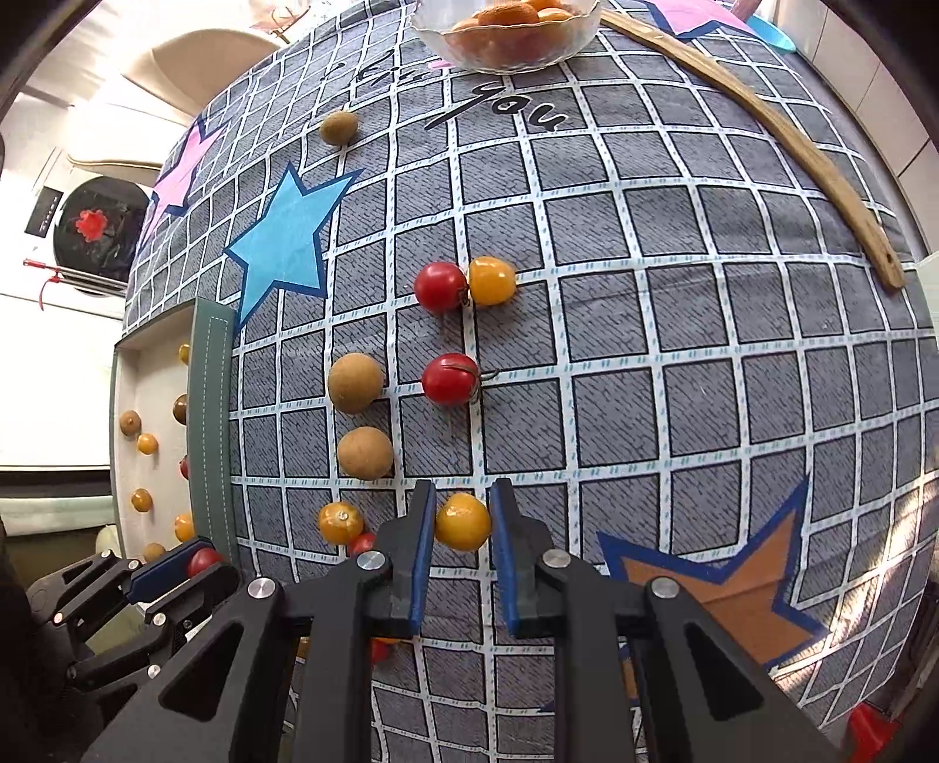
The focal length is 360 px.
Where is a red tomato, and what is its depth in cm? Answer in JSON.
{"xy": [441, 287], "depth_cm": 14.3}
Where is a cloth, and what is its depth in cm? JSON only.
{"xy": [712, 393], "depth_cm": 12.1}
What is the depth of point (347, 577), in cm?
7.1
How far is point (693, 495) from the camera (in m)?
0.12
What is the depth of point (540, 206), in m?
0.15
